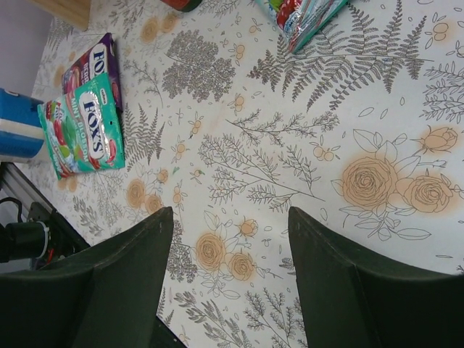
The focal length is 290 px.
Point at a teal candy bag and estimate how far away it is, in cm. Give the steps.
Pixel: (80, 122)
Edge pixels: (72, 91), (91, 171)
Size in pixels = √((91 - 72)² + (171 - 91)²) = 82 px
True size ≈ 12.2 cm
Depth = focal length × true size / size in pixels = 290 × 12.2 / 82 = 43.1 cm
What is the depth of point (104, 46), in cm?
43.5
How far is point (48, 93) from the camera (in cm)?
59.3
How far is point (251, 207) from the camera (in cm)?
28.2
